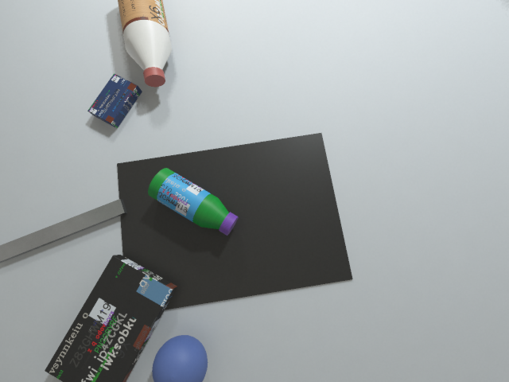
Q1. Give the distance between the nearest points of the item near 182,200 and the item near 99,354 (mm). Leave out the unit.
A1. 90

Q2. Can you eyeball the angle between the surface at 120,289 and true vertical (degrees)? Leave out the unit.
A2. 90

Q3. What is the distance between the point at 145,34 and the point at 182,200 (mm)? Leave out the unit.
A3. 247

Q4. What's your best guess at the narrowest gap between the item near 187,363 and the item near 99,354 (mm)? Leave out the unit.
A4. 24

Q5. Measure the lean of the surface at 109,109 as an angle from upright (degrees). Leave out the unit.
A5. 90

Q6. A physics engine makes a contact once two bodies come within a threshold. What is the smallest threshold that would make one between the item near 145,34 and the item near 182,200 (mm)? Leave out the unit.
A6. 137

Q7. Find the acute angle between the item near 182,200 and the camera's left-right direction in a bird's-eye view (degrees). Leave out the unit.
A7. 30

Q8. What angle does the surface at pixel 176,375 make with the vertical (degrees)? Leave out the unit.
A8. 81

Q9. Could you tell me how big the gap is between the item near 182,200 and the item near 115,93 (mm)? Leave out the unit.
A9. 119

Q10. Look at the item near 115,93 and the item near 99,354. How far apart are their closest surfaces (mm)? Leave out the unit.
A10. 197

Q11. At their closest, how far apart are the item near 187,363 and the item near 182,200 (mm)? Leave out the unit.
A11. 136

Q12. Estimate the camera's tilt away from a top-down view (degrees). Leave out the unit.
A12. 10

